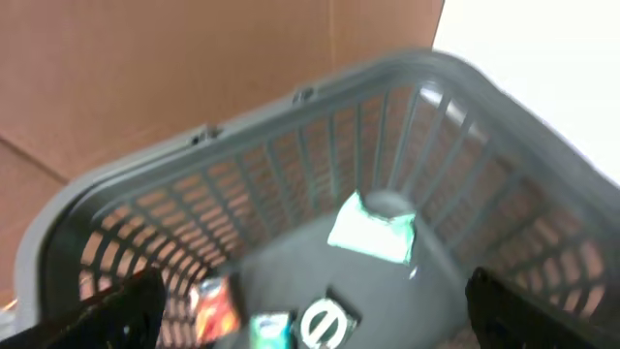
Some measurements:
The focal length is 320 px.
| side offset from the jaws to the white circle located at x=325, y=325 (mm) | right by 17 |
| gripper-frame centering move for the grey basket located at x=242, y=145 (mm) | left by 68 and down by 39 |
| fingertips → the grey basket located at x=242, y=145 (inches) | 9.3 |
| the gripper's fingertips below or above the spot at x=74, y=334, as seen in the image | above |
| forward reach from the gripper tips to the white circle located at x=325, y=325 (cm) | 20.9 |
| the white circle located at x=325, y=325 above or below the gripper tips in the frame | below |
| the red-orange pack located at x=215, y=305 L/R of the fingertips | left |
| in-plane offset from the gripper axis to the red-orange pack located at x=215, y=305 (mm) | left by 129 and down by 270 |
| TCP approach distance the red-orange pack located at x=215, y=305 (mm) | 228 |
